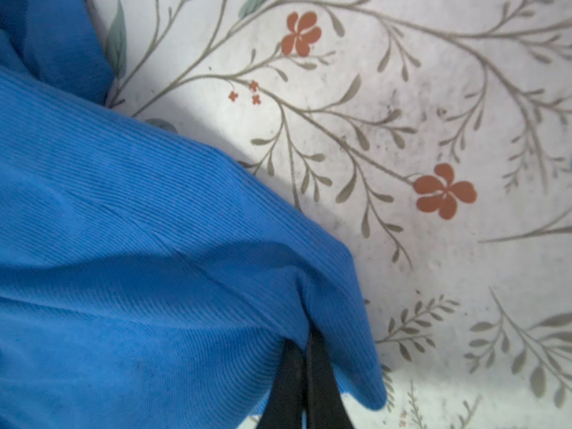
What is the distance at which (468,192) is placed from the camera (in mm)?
78

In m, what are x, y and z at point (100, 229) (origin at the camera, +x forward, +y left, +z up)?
(0.112, 0.080, -0.006)

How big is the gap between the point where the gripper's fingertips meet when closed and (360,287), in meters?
0.031

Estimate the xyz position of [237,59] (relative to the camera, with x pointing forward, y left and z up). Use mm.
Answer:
(99, 19, 60)

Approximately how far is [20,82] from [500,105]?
0.175 meters

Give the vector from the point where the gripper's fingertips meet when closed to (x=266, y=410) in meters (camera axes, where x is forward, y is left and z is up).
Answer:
(-0.034, 0.011, 0.003)

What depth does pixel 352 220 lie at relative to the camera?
92 millimetres

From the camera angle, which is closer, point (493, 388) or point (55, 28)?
point (493, 388)

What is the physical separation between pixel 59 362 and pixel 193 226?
106 millimetres

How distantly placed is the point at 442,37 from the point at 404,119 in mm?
26

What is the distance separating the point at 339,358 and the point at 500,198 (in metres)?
0.078

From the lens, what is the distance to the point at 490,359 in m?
0.083

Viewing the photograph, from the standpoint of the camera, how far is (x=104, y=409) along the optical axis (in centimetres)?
13.6

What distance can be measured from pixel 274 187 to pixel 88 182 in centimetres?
7.8

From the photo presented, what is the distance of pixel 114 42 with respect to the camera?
119 mm

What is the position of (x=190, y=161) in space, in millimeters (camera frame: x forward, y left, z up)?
(103, 39, 21)

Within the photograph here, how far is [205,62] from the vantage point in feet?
0.343

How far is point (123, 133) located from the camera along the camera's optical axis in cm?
10.2

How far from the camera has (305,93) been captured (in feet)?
0.302

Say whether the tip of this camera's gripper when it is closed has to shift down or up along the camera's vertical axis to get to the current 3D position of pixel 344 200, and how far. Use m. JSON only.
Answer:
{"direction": "up", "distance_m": 0.054}

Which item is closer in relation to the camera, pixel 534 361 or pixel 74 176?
pixel 534 361

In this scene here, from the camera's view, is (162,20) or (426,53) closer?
(426,53)

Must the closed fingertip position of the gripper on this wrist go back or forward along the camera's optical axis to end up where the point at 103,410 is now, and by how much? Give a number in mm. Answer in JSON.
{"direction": "forward", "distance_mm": 41}

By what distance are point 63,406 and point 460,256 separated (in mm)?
213

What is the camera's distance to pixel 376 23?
8.0cm
